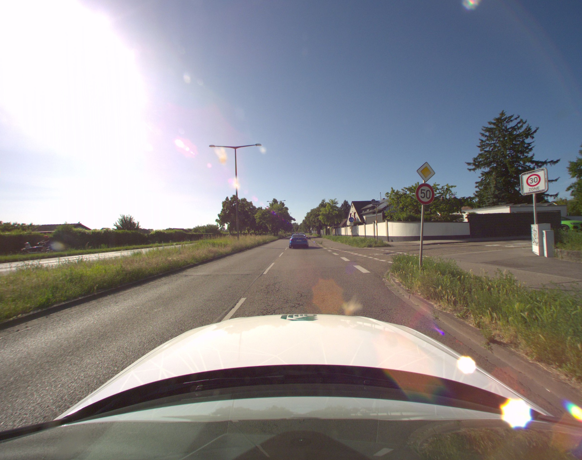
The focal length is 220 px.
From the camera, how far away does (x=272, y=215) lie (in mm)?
57771

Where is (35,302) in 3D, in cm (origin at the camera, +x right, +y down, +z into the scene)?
(-515, 145, 460)

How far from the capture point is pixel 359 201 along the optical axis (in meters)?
51.6

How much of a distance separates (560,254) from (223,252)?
16076 millimetres

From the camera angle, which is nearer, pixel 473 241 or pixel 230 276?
pixel 230 276

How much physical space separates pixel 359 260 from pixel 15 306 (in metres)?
10.7

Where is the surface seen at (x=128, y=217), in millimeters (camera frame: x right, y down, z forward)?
(-30407, -2291, 42322)

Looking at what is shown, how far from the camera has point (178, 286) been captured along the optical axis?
645 cm

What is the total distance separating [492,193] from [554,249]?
39.7 m

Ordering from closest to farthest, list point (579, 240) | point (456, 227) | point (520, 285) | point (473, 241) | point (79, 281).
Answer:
point (520, 285) < point (79, 281) < point (579, 240) < point (473, 241) < point (456, 227)

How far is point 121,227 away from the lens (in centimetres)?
4096

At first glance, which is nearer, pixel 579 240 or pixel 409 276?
pixel 409 276

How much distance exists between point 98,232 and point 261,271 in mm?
34154

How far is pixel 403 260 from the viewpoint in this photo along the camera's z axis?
6.83 metres

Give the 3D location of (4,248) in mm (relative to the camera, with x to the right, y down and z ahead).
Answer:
(-27152, 1765, 21672)

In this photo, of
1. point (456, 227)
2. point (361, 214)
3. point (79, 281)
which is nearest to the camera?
point (79, 281)

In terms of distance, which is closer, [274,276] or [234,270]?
[274,276]

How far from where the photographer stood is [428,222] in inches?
714

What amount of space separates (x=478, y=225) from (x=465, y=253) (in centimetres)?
1019

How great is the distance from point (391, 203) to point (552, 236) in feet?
42.4

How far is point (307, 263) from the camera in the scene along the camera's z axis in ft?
33.3

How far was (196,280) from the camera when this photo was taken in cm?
730

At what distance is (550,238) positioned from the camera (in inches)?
303
